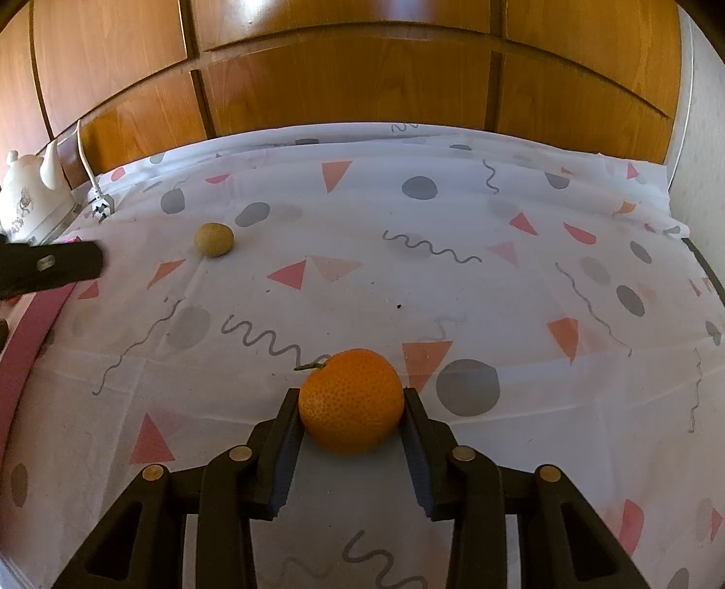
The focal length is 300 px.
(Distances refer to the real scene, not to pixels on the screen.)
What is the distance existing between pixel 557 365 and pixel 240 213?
0.247m

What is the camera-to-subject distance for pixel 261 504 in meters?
0.056

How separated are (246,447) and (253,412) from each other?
0.147ft

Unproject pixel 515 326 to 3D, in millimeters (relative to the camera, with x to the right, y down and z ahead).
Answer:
(82, 16, 145)

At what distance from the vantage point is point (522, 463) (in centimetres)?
9.5

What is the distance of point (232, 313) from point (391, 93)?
32.5 centimetres

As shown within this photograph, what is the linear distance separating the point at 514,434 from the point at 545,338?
0.198ft

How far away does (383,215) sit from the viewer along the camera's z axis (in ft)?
0.717

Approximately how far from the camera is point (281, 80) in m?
0.298

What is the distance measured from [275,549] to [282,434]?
0.049m

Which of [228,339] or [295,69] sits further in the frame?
[295,69]

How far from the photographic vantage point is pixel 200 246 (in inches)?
7.39

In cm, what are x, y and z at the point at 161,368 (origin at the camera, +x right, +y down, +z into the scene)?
(-10.6, 3.7, 12.9)

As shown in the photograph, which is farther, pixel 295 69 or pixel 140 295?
pixel 295 69

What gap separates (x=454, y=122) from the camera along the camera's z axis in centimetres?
33.3

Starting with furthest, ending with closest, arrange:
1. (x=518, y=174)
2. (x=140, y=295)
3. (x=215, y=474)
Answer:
1. (x=518, y=174)
2. (x=140, y=295)
3. (x=215, y=474)

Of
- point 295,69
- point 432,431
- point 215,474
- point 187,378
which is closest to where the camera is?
point 215,474

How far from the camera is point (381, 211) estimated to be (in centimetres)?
22.3

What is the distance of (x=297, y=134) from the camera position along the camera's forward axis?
1.100 feet

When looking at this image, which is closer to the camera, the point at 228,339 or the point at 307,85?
the point at 228,339

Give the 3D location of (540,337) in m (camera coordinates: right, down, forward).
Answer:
(0.096, 0.021, 0.139)

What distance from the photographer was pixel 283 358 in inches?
5.37

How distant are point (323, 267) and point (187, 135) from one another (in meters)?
0.354
